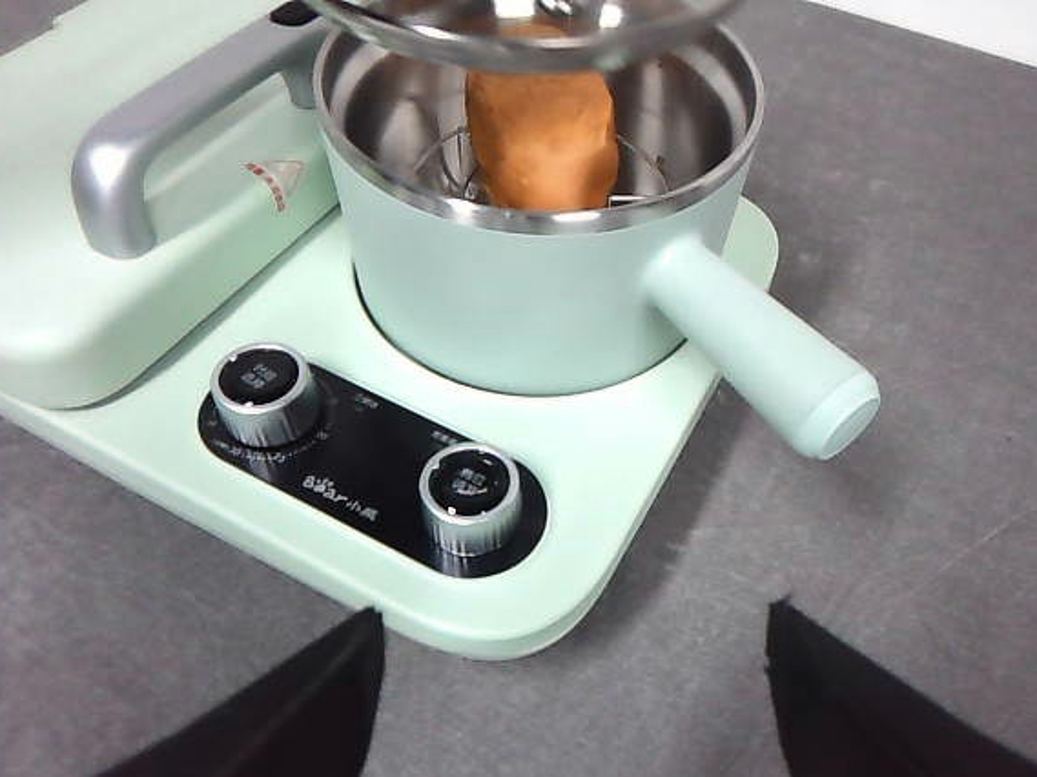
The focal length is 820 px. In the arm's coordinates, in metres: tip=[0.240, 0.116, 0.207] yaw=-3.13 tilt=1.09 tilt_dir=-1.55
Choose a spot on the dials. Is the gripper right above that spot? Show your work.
Dials: at (469, 498)
Where the gripper would land: below the image
Gap right in the image ≈ -0.035 m
Gap up in the image ≈ 0.100 m
Image right, in the arm's axes = (cos(yaw), sin(yaw)) = (cos(-3.13), sin(-3.13)) = (-1.000, -0.012)
Image up, in the arm's axes = (-sin(yaw), cos(yaw)) = (0.012, -1.000)
Move = gap right * image right + gap up * image up = -0.035 * (-1.000, -0.012) + 0.100 * (0.012, -1.000) = (0.036, -0.100) m
Goal = tip + move = (0.240, 0.116) + (0.036, -0.100) = (0.276, 0.016) m
Length of the move = sqrt(0.036^2 + (-0.100)^2) = 0.106 m
Lined up (within 0.02 m)? 0.106 >= 0.02, so no
